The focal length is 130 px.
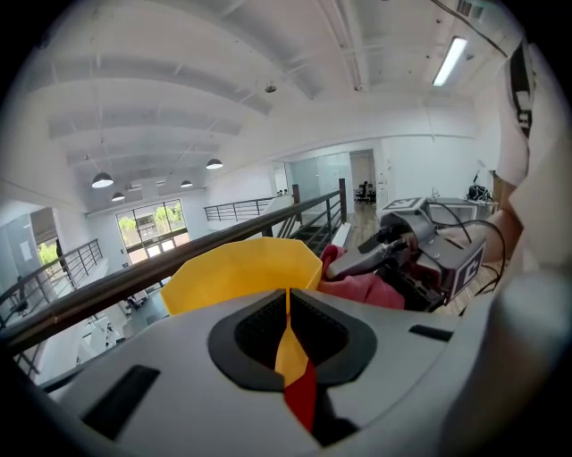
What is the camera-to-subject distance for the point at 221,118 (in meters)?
2.86

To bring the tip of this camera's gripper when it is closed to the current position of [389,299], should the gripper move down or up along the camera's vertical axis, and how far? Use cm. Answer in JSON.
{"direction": "down", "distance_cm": 3.0}

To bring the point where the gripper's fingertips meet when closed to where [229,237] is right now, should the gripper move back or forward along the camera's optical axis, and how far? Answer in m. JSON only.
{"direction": "forward", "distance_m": 0.446}

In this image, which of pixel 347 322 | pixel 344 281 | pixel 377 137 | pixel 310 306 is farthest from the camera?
pixel 377 137

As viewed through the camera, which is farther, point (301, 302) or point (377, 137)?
point (377, 137)

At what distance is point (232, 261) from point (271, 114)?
4.34 m

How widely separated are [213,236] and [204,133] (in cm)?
435.0

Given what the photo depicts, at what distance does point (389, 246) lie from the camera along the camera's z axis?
0.435 ft

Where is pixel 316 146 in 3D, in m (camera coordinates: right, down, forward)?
(0.816, -2.103, 3.291)

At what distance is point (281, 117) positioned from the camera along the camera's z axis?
312.7cm

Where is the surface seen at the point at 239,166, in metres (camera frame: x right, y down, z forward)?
(-1.695, -2.089, 4.459)

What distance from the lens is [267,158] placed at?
3.95 meters

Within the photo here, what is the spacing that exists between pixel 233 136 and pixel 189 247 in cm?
466.0

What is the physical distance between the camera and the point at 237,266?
220mm

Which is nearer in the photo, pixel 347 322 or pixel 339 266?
pixel 347 322

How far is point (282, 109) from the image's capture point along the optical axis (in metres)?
2.98

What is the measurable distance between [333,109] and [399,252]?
3.94 metres

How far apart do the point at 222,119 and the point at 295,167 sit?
2979mm

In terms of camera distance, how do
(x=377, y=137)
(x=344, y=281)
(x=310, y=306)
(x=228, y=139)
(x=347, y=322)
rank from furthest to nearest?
(x=228, y=139)
(x=377, y=137)
(x=344, y=281)
(x=310, y=306)
(x=347, y=322)

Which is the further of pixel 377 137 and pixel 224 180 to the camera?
pixel 224 180

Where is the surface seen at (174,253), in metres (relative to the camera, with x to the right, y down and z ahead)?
(-0.379, 0.100, 0.376)

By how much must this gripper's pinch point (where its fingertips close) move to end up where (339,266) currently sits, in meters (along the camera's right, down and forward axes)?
(0.057, -0.001, 0.047)

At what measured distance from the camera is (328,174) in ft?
15.07

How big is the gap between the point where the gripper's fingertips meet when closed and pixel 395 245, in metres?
0.12

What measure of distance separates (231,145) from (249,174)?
123.8 cm

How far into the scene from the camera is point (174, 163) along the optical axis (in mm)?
3814

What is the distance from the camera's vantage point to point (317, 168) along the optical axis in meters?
4.67
